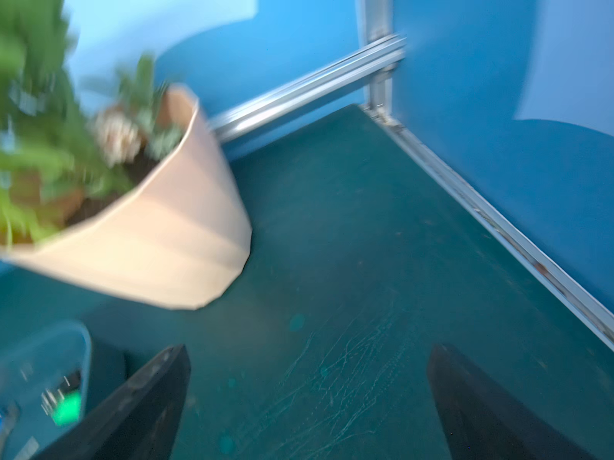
Question: Give me the range from the camera to the point at column 486, row 70. (in mm)
Answer: From where the picture was taken, the point at column 486, row 70 is about 288mm away.

Question: which is nearer, the point at column 385, row 417 or the point at column 138, row 319
Answer: For the point at column 385, row 417 versus the point at column 138, row 319, closer to the camera is the point at column 385, row 417.

Question: Can you tell if the point at column 596, row 153 is closer to the camera than the point at column 480, row 196? Reply YES or NO.
Answer: YES.

Question: does the point at column 214, row 182 sit further than 400mm away from the lens
Reply YES or NO.
Answer: NO.

